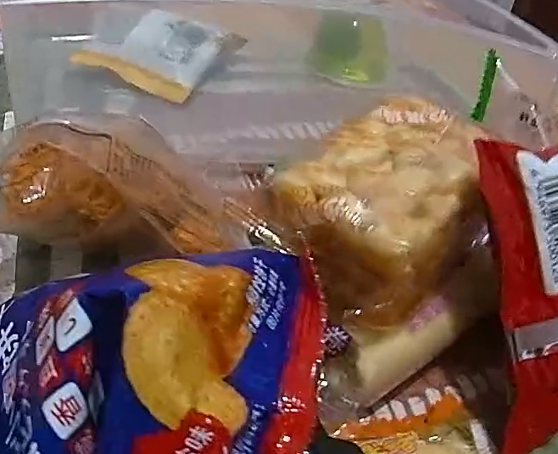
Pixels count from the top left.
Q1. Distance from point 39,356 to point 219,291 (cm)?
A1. 3.5 cm

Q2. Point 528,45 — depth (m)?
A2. 0.214 m

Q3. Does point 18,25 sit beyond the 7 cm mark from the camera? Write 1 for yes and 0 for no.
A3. 1

